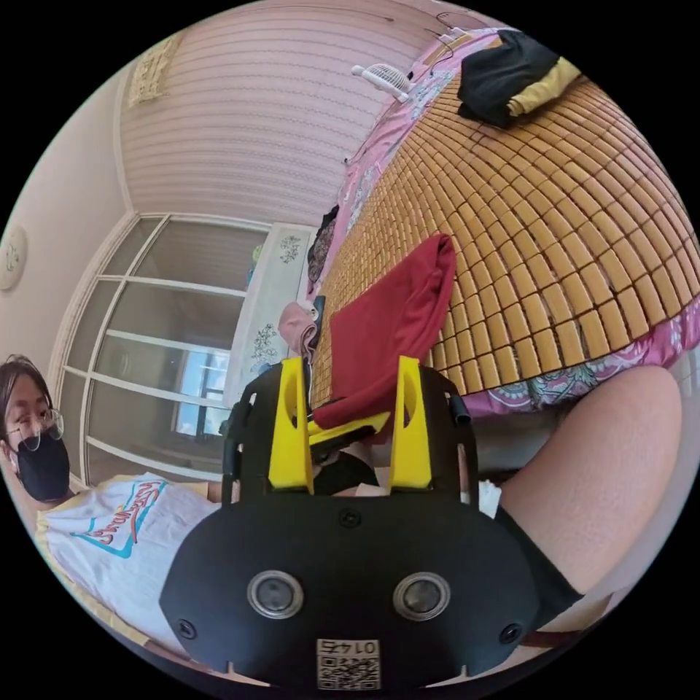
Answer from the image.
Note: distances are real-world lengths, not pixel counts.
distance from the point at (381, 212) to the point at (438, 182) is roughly 277 millimeters
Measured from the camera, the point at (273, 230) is 1791 millimeters away.
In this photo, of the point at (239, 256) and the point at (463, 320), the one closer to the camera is the point at (463, 320).
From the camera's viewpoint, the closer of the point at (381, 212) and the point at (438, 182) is the point at (438, 182).
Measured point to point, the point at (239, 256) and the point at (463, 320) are 2222 millimeters apart.
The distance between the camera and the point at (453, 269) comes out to 250 millimeters.
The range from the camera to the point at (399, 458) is 65 millimeters.
